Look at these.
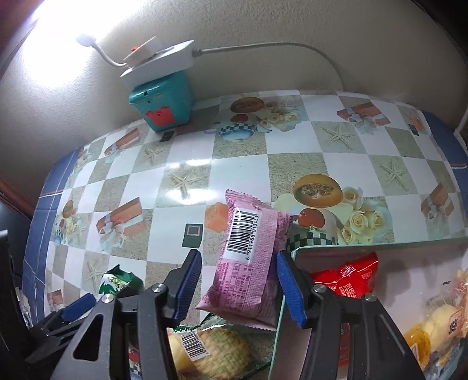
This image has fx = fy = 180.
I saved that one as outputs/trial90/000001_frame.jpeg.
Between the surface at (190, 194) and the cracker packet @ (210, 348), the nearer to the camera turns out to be the cracker packet @ (210, 348).
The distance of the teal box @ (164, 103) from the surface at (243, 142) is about 129 millimetres.
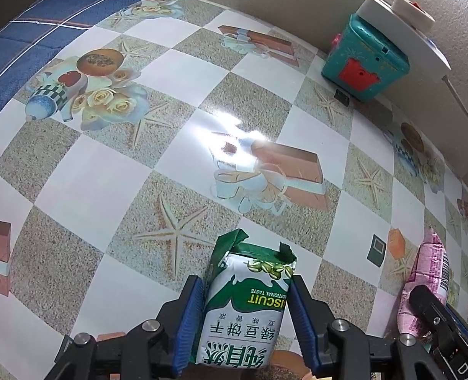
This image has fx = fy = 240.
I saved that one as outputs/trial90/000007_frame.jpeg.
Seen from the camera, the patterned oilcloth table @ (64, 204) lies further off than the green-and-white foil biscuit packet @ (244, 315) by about 29 millimetres.
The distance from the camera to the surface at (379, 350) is 55 millimetres.
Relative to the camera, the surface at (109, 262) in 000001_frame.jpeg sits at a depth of 178 millimetres.
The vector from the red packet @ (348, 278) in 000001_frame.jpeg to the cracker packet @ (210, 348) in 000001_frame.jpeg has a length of 114 millimetres.
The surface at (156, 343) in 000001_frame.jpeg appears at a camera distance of 44 millimetres.
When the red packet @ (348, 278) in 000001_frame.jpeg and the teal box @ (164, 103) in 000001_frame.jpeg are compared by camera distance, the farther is the teal box.
